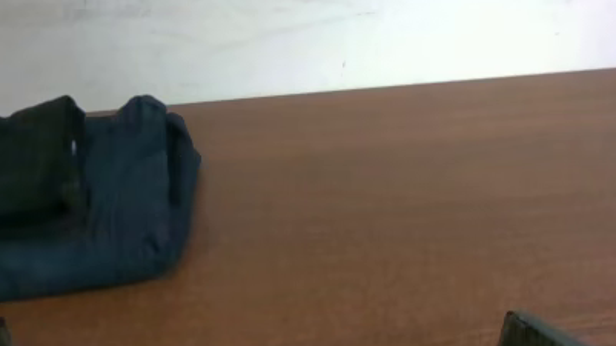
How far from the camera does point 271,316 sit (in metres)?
0.321

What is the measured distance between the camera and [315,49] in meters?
0.608

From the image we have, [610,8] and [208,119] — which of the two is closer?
[208,119]

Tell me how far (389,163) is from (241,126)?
17.3cm

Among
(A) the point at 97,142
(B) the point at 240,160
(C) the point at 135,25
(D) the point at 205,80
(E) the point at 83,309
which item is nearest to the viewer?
(E) the point at 83,309

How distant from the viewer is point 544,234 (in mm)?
390

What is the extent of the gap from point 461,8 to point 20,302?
1.805ft

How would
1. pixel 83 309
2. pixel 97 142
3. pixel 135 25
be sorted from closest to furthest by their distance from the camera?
pixel 83 309
pixel 97 142
pixel 135 25

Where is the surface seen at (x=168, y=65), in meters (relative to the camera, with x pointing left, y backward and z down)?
(0.170, -0.590, -0.131)

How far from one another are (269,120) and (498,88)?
28.2cm

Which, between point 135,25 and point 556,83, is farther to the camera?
point 556,83

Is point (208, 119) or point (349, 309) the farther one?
point (208, 119)

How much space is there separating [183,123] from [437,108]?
28.6 cm

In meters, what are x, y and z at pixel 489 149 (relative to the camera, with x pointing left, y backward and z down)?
(-0.173, -0.498, -0.023)

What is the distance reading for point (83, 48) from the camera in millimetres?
565

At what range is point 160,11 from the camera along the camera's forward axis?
0.557 metres

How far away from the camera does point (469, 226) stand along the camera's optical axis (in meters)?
0.398

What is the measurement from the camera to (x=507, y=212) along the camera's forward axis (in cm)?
41.3

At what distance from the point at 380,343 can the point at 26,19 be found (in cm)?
51.5

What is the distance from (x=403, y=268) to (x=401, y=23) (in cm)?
35.1

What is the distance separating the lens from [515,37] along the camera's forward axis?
2.081ft

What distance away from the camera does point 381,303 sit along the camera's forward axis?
0.330m

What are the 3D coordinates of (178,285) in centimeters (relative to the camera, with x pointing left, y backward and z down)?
(9.1, -34.3, 7.8)
